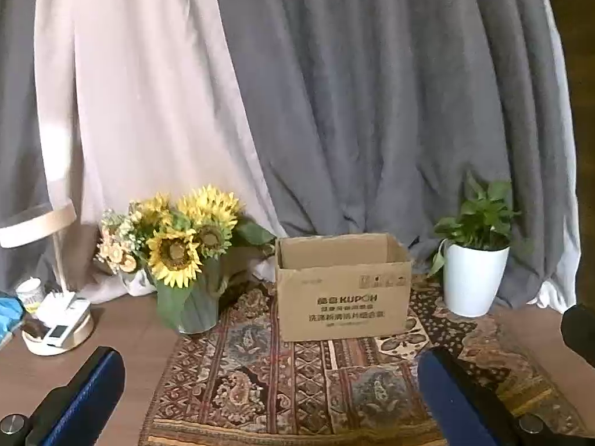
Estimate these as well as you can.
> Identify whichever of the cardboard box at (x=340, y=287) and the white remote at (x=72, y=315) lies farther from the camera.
The white remote.
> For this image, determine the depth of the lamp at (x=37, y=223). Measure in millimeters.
539 mm.
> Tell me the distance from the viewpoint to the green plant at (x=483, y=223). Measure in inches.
23.2 in.
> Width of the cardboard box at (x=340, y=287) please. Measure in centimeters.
22.8 cm.
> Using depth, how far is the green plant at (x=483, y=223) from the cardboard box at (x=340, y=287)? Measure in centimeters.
30.7 cm.
